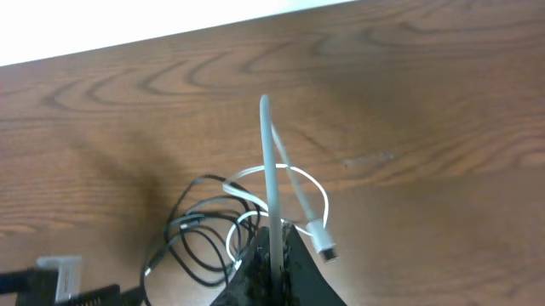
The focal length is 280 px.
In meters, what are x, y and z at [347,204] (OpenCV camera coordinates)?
(0.124, 0.084, 0.440)

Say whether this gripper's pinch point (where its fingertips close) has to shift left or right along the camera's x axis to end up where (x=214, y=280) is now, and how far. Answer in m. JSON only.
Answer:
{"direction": "left", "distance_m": 0.088}

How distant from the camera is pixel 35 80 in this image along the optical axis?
55.9 cm

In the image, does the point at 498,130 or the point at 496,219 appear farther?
the point at 498,130

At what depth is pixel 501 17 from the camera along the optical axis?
483mm

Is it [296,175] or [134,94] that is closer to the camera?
[296,175]

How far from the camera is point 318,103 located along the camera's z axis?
1.586 feet

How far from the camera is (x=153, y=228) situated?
0.464 meters

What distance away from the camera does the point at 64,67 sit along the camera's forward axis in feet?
1.831

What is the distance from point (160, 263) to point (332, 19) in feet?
1.730

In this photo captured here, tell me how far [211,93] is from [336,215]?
0.308 meters

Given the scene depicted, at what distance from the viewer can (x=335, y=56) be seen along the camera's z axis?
0.500m

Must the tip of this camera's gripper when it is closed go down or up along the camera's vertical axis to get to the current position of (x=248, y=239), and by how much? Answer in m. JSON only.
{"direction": "down", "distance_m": 0.106}

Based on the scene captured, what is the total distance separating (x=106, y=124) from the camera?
20.39 inches

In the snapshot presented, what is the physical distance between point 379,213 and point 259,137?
9.10 inches

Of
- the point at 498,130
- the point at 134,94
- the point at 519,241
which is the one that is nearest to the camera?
the point at 519,241

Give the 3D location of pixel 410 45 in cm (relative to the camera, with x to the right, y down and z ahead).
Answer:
(25.0, -19.0, 48.9)

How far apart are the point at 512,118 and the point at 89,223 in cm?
72.9

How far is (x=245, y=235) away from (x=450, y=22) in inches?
20.42

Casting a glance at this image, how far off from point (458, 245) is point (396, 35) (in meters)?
0.366

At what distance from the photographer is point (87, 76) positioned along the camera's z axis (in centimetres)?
54.7

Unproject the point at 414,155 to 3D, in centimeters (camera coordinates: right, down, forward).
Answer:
(23.4, 0.6, 44.6)

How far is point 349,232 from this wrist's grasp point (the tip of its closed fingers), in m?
0.369

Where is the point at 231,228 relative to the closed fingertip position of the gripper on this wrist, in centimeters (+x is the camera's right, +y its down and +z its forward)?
(-6.3, 9.0, 35.6)

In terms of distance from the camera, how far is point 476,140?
1.446 ft

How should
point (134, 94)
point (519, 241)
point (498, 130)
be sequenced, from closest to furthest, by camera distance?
point (519, 241) < point (498, 130) < point (134, 94)

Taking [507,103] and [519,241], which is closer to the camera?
[519,241]
